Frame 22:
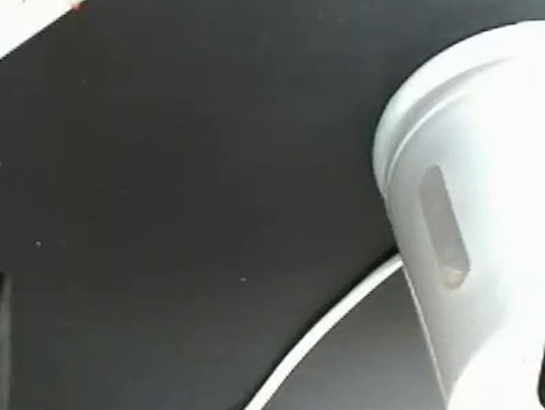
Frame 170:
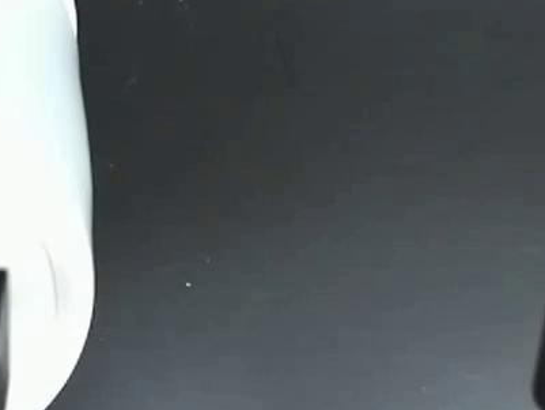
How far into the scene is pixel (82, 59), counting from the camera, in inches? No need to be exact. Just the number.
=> 16
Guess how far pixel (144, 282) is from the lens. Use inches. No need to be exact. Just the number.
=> 19
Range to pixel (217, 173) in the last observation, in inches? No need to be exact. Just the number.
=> 18
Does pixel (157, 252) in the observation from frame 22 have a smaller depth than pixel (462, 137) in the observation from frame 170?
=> no
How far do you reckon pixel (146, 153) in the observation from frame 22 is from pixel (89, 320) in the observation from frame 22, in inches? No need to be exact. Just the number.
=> 5
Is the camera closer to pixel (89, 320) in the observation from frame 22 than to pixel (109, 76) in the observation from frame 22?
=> no
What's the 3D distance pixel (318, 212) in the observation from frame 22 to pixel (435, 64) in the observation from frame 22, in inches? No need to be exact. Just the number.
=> 4
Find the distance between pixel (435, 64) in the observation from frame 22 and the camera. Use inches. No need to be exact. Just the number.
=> 20
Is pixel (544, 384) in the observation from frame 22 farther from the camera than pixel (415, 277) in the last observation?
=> no
